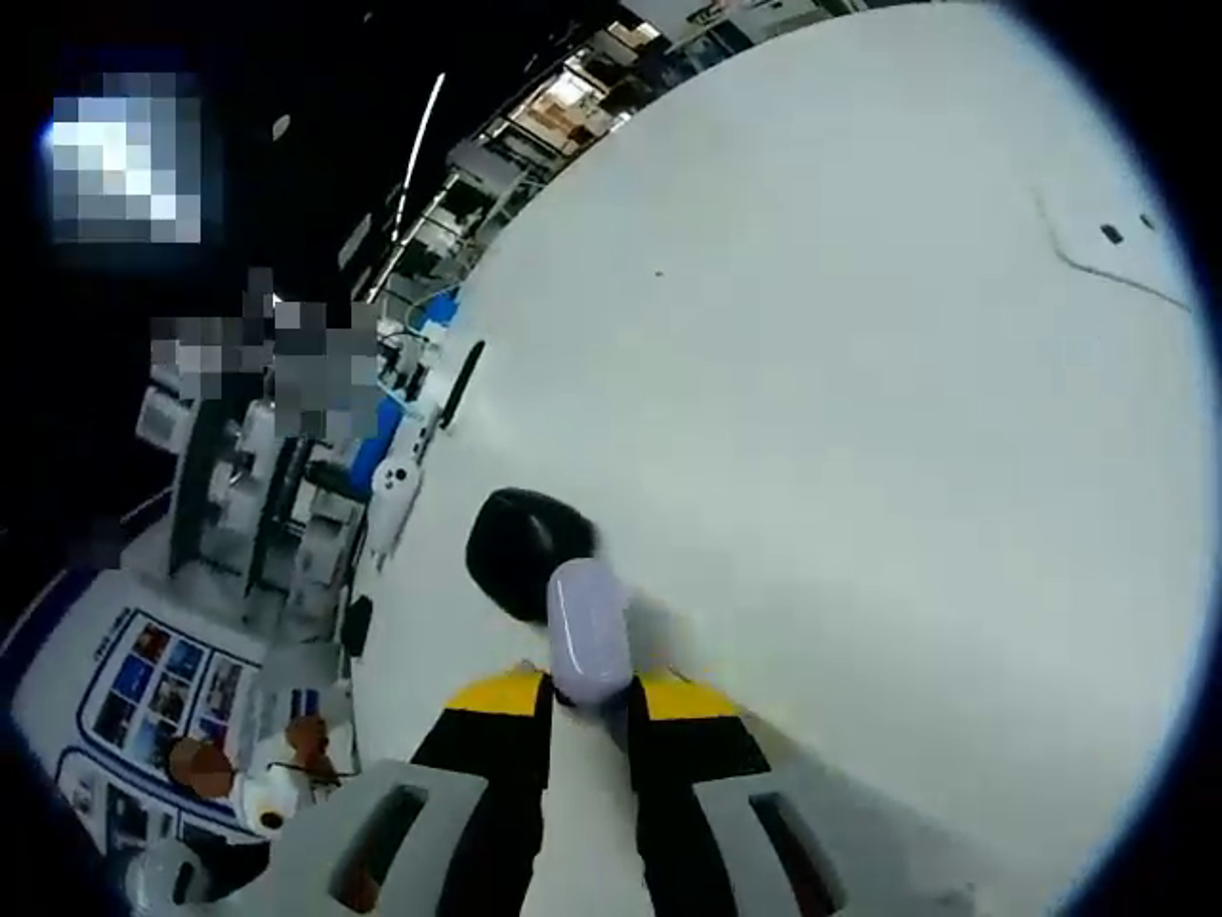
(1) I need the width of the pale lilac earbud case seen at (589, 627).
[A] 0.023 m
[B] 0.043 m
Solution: [A] 0.023 m
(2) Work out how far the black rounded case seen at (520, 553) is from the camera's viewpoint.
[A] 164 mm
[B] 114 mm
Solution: [A] 164 mm
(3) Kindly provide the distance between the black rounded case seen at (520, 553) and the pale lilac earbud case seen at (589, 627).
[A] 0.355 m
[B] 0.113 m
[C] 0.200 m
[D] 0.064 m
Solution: [D] 0.064 m
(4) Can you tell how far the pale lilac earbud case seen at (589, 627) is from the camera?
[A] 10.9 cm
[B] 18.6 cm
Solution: [A] 10.9 cm
